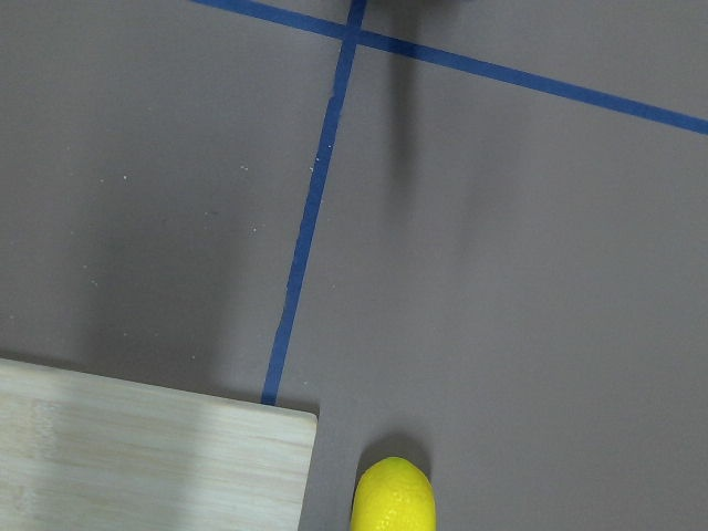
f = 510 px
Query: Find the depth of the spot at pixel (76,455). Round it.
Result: 33 cm
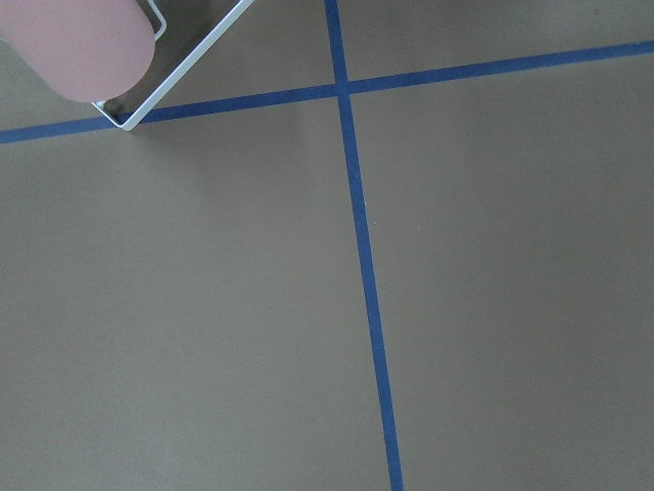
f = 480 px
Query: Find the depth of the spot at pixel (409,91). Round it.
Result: 37 cm
